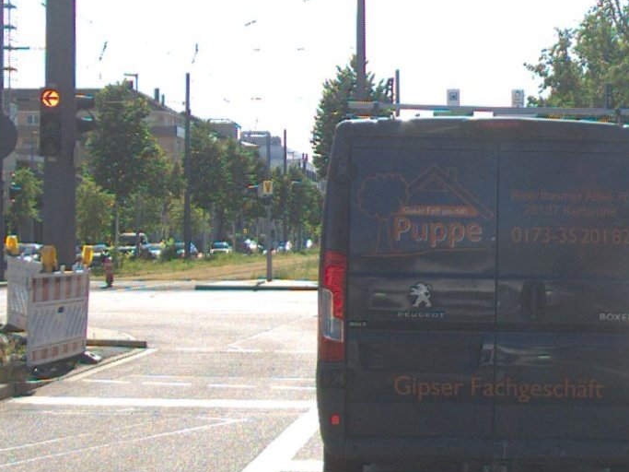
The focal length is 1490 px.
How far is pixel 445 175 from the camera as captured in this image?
8202 mm

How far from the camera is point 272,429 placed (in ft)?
40.3

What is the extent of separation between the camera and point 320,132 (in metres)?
55.2

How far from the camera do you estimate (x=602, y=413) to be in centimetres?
814

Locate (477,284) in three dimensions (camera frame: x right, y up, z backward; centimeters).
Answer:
(89, -25, -813)

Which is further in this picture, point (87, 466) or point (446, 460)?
point (87, 466)

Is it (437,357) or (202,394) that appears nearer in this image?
(437,357)

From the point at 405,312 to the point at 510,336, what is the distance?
23.8 inches

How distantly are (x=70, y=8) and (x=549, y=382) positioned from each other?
12043 millimetres

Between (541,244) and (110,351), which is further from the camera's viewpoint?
(110,351)

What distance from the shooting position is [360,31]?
48839mm

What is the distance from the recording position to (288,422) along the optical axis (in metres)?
12.7

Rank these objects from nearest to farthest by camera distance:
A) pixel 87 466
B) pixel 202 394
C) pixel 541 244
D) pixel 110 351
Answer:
pixel 541 244
pixel 87 466
pixel 202 394
pixel 110 351

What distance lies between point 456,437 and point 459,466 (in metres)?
0.44

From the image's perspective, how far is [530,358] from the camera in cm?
814

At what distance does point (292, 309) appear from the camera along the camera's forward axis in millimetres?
31421

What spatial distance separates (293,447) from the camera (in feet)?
36.6

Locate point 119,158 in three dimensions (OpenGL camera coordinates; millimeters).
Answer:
(-8226, 3148, -65129)

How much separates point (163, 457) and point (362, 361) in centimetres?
288

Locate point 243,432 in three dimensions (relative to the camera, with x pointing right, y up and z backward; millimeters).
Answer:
(-553, -1495, -12078)

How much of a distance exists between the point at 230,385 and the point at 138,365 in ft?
8.80

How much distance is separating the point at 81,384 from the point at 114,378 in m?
0.70

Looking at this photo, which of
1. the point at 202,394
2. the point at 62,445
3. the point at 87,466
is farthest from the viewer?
the point at 202,394
